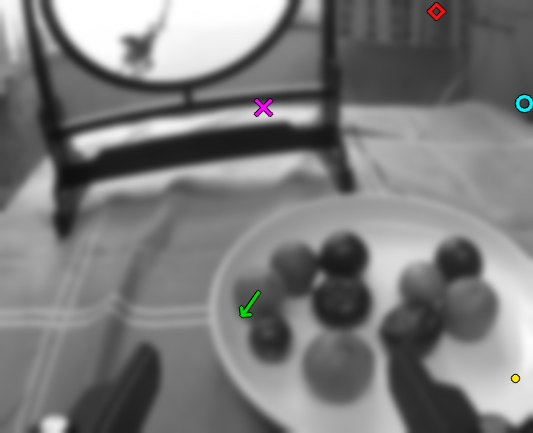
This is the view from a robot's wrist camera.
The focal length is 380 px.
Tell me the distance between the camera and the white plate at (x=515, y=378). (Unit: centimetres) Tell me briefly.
19.5 cm or so.

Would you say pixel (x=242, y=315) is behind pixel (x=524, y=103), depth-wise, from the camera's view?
No

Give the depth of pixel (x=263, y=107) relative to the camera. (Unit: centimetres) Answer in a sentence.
Pixel (x=263, y=107) sits about 67.2 cm away.

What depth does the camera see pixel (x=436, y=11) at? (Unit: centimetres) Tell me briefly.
Roughly 86.7 cm.

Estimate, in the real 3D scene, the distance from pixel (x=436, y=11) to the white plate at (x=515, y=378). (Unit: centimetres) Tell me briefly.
Just about 100.2 cm.

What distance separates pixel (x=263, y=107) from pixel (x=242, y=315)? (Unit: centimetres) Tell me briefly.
Close to 49.4 cm.

